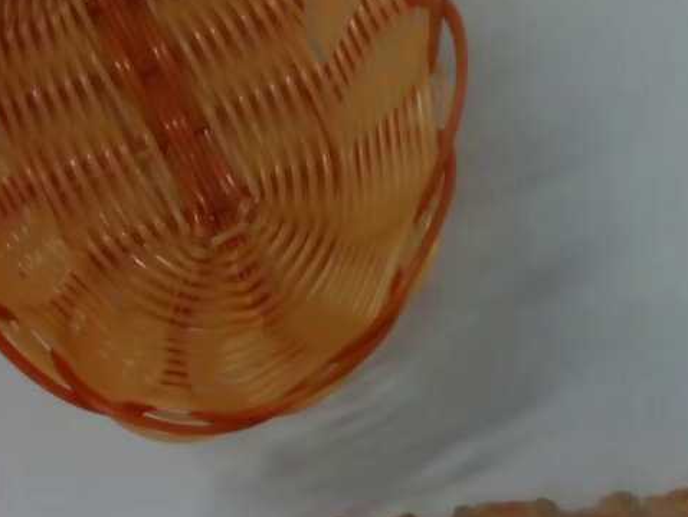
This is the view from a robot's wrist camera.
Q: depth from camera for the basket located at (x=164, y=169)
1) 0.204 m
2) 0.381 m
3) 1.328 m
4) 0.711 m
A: 1
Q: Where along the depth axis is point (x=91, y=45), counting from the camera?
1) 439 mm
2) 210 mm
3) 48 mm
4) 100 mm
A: 2
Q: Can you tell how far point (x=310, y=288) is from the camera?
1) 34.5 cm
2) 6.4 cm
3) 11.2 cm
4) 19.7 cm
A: 4
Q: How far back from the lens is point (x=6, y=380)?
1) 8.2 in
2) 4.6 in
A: 1
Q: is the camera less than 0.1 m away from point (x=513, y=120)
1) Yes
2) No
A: 2
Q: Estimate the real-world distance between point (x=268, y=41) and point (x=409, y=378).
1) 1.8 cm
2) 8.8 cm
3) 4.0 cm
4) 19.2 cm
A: 2
